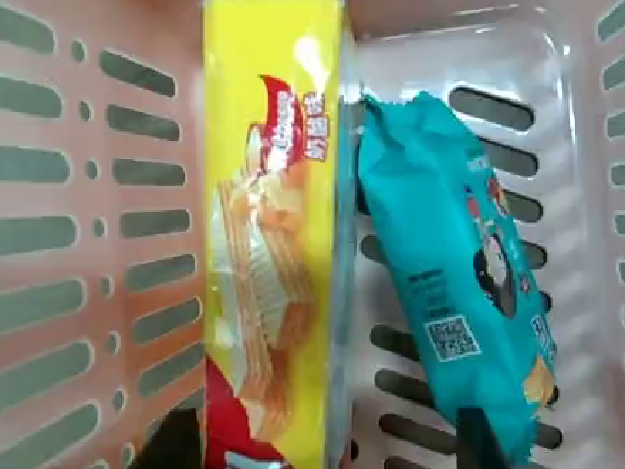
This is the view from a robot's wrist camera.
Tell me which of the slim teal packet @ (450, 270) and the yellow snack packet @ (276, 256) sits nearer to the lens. yellow snack packet
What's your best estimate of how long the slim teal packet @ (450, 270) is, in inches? 5
